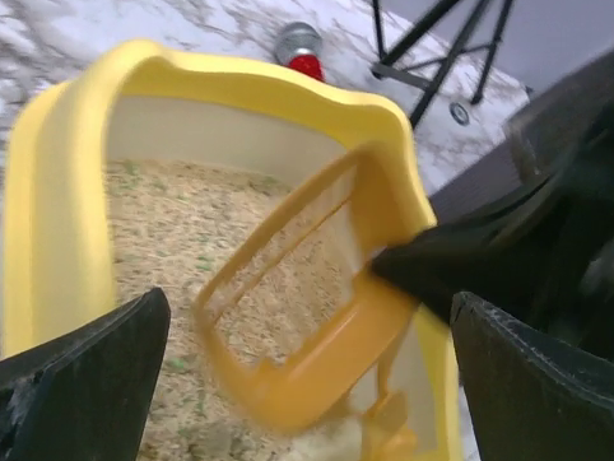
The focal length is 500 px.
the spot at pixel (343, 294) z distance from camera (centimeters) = 44.0
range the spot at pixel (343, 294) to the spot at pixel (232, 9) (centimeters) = 33.9
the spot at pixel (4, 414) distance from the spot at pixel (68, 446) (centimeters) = 2.1
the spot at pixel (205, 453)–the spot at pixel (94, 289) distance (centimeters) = 17.8
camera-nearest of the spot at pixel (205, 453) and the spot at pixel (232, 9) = spot at pixel (205, 453)
